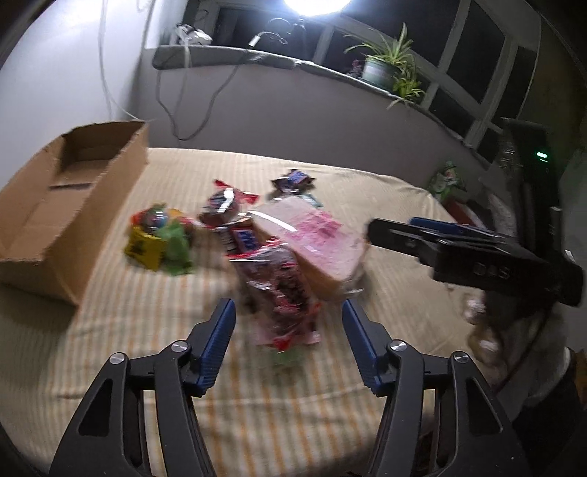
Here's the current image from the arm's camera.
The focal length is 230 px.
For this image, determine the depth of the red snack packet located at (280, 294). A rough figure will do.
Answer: About 14cm.
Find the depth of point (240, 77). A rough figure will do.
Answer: About 50cm.
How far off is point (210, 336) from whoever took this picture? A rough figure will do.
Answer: About 8cm.
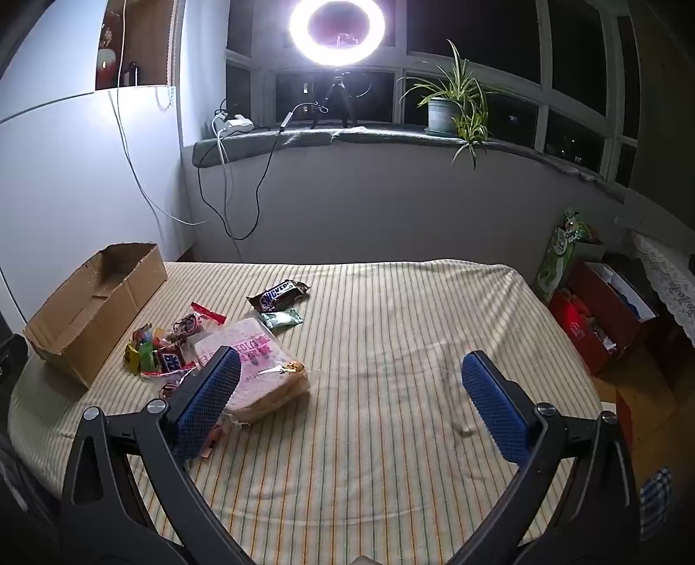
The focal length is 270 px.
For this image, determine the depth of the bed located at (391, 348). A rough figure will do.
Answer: About 28cm.
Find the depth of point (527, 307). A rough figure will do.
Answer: About 32cm.
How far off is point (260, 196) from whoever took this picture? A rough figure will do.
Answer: About 70cm.
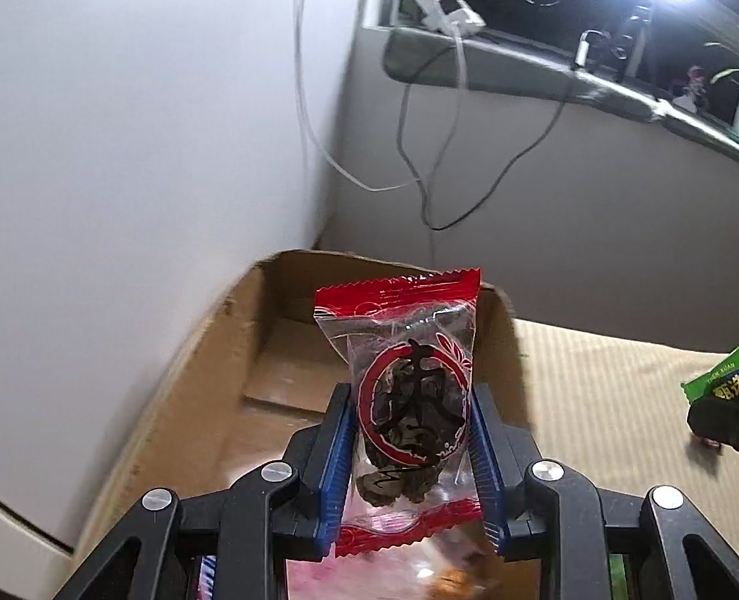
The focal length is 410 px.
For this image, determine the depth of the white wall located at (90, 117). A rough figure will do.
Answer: About 14cm.
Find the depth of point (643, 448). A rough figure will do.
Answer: About 24cm.
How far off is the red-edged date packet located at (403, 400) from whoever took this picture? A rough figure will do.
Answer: About 10cm.
